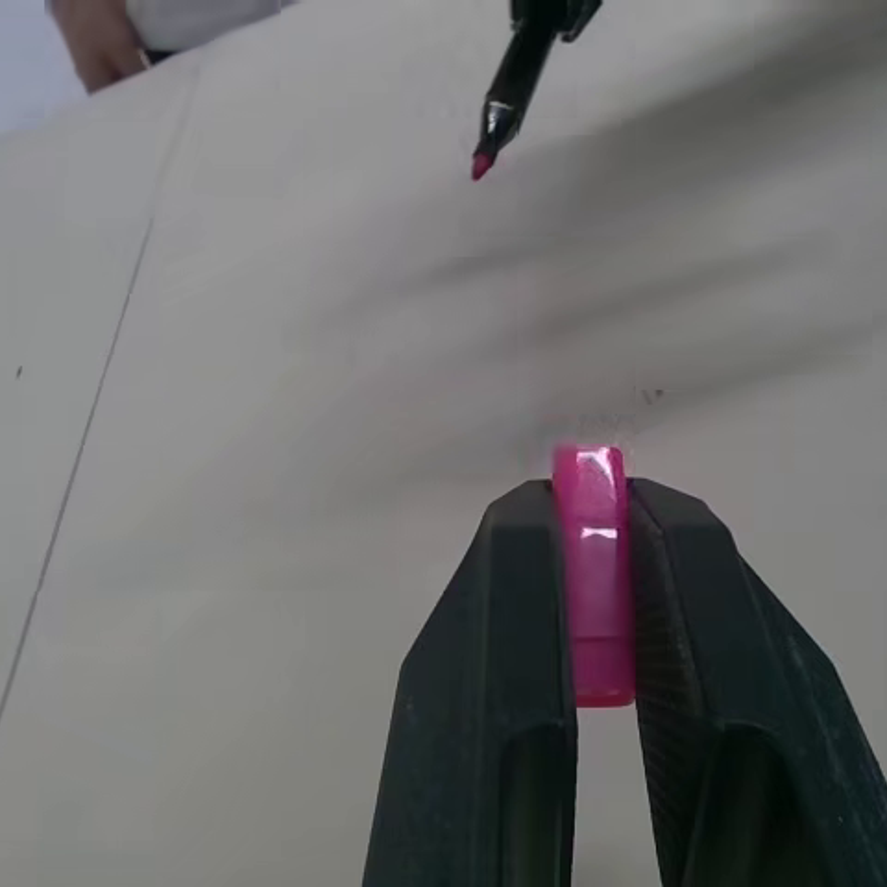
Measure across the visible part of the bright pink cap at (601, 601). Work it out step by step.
Actual span ≈ 3.1 cm
Endpoints: (585, 447), (613, 706)
Apparent span = √((613 − 585)² + (706 − 447)²) = 261 px
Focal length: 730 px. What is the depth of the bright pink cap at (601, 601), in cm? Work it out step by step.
Distance = focal length × actual span / apparent span = 730 × 3.1 / 261 = 8.7 cm
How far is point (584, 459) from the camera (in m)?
0.093
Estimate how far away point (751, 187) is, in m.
0.253
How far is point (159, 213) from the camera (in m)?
0.398
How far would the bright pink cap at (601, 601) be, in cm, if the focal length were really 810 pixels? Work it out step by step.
Distance = focal length × actual span / apparent span = 810 × 3.1 / 261 = 9.6 cm
